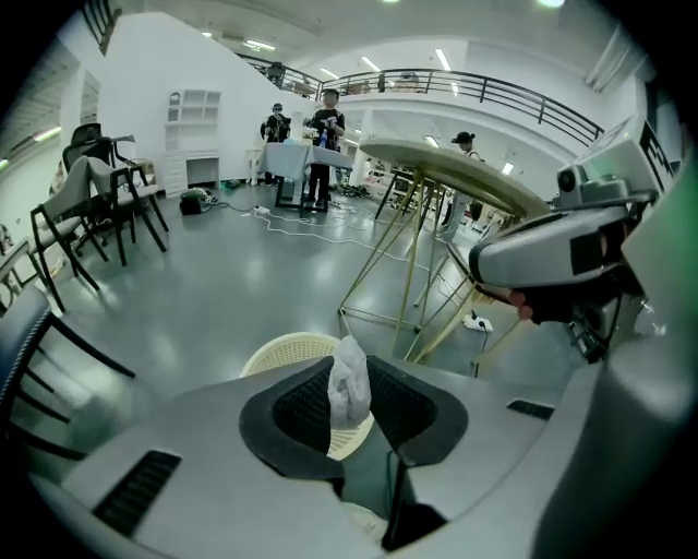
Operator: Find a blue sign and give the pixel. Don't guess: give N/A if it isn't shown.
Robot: N/A
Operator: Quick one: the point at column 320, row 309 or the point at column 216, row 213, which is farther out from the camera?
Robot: The point at column 216, row 213 lies farther out.
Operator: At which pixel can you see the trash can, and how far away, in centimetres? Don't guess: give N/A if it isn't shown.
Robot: column 285, row 354, 38.8 centimeters
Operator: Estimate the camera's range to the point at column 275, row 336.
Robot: The camera is 66.1 centimeters from the point at column 275, row 336.
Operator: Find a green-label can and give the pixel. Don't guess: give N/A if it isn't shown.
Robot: N/A
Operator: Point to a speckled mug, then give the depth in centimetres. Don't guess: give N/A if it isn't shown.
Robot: N/A
